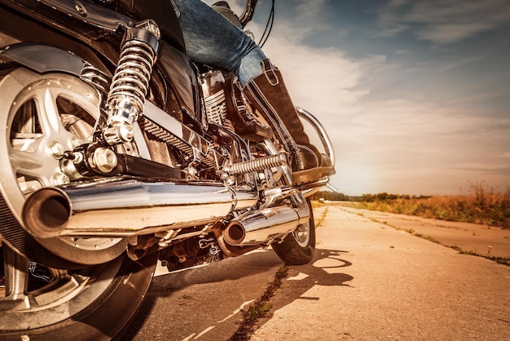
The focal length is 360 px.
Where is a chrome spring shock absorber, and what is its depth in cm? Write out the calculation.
Pixel: (130, 81)
Opposite edges: (114, 143), (148, 21)
Span in the image = √((148 - 114)² + (143 - 21)²) = 127 px
True span ≈ 31.0 cm
Depth = focal length · true span / span in the image = 360 · 31.0 / 127 = 87.9 cm
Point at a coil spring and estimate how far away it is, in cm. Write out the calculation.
Pixel: (132, 75)
Opposite edges: (116, 110), (142, 42)
Span in the image = √((142 - 116)² + (110 - 42)²) = 73 px
True span ≈ 18.0 cm
Depth = focal length · true span / span in the image = 360 · 18.0 / 73 = 88.8 cm
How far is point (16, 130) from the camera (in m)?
0.867
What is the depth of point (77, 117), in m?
0.957
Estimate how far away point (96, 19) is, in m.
0.860
